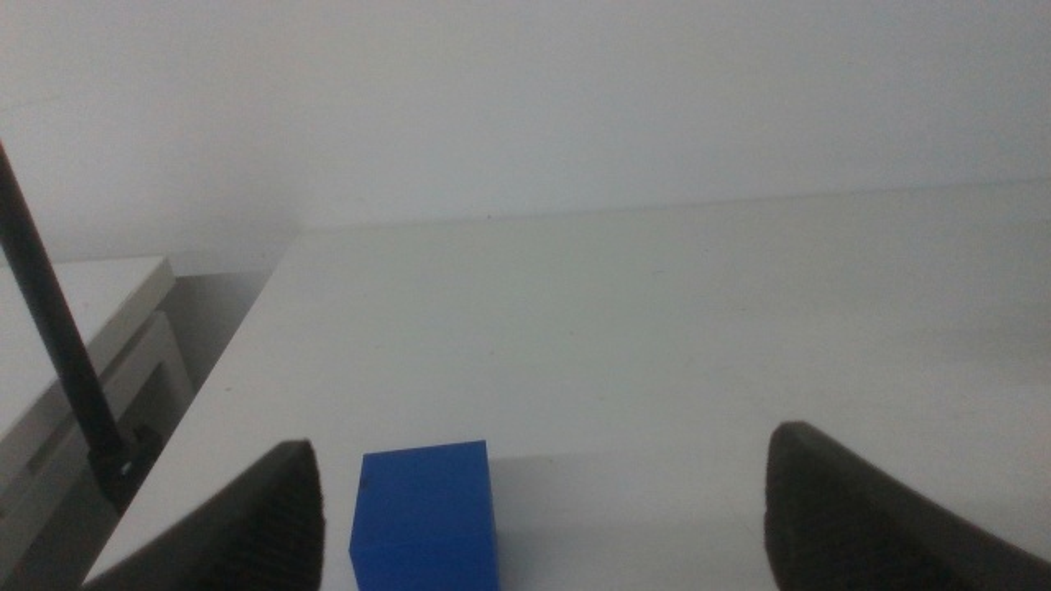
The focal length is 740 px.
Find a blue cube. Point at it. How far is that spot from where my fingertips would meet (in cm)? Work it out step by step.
Where the fingertips would meet: pixel (549, 490), depth: about 11.9 cm
Blue cube: pixel (424, 517), depth: about 27.8 cm
Ahead = object depth - fingertip depth = 27.8 - 11.9 = 15.9 cm
Right of the fingertips: about -4.1 cm
Down from the fingertips: about 5.2 cm
Distance = sqrt(ahead^2 + right^2 + down^2) = sqrt(15.9^2 + (-4.1)^2 + 5.2^2) = 17.2 cm
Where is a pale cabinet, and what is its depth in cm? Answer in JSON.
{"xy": [122, 302], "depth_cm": 56.5}
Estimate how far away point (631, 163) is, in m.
0.633
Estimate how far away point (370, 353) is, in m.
0.482
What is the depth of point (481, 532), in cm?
27.1
